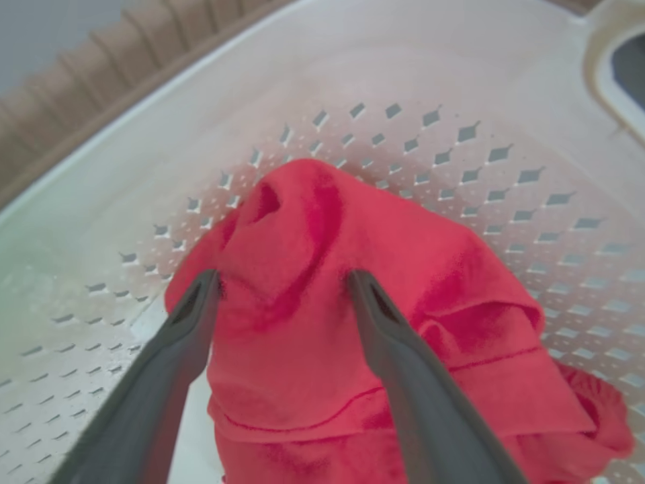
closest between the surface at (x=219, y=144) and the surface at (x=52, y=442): The surface at (x=219, y=144).
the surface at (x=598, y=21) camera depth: 7.6 cm.
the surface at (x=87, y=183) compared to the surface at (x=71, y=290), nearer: The surface at (x=87, y=183).
